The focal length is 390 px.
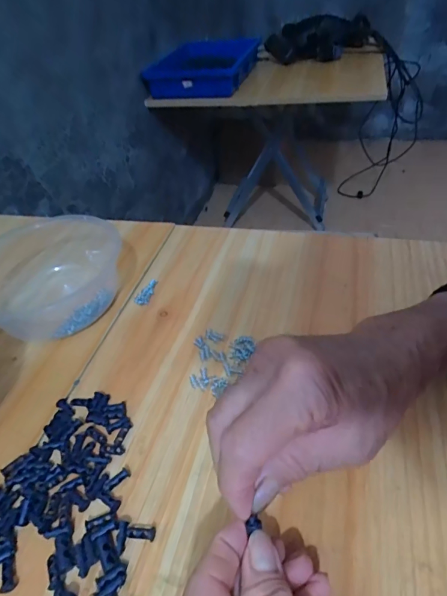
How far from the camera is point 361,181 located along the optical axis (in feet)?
5.120

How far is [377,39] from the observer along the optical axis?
1.152 meters

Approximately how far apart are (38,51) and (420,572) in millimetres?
856

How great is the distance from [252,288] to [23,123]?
21.16 inches

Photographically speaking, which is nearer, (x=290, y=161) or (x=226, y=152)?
(x=290, y=161)

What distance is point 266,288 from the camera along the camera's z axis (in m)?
0.383

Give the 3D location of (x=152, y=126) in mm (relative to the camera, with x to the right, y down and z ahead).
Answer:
(-198, -482, 1082)

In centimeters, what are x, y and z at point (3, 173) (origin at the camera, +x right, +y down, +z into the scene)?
(-35.8, -20.3, 62.6)

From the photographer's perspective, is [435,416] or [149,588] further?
[435,416]

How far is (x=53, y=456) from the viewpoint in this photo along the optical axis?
0.263 meters

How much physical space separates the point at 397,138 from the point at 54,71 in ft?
4.714

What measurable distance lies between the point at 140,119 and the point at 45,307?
800 mm

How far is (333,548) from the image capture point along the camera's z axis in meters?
0.212

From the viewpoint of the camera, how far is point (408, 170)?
146.4 centimetres

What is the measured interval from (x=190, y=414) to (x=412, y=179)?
152.0cm

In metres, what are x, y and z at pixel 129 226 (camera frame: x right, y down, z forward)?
(-0.116, -0.088, 0.474)

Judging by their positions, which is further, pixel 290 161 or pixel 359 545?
pixel 290 161

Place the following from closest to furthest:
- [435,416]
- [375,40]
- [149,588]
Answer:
[149,588] → [435,416] → [375,40]

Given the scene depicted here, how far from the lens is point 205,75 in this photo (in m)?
0.936

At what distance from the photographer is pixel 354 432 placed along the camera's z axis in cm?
18.0

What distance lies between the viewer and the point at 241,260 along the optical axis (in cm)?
41.5

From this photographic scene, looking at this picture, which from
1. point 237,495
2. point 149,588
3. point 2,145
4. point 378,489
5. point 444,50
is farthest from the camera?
point 444,50

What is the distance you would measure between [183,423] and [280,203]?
135.7 cm
